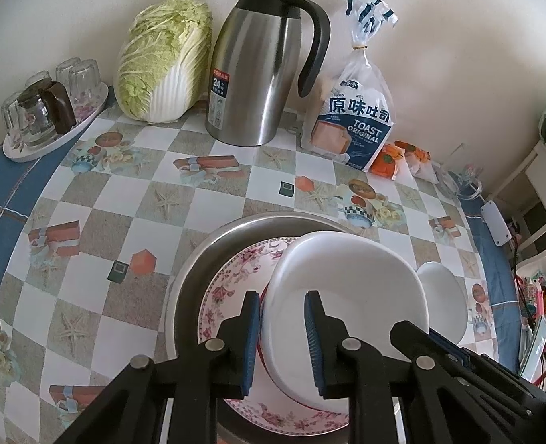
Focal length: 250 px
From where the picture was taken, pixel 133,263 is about 235 millimeters away.
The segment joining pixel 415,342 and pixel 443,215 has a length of 408 millimeters.
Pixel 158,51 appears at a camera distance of 241 millimeters.
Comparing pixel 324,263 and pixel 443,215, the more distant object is pixel 443,215.
